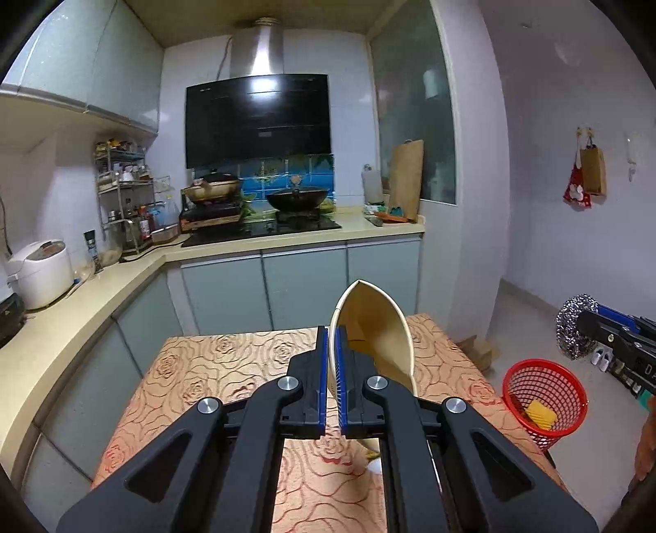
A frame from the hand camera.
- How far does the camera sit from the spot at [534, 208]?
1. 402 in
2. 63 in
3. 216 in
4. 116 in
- 2
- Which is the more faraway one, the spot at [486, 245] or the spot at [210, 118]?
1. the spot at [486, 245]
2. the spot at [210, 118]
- 2
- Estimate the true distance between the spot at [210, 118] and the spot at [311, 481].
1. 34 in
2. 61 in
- 2
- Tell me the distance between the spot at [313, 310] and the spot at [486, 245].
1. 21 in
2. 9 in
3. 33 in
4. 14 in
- 3
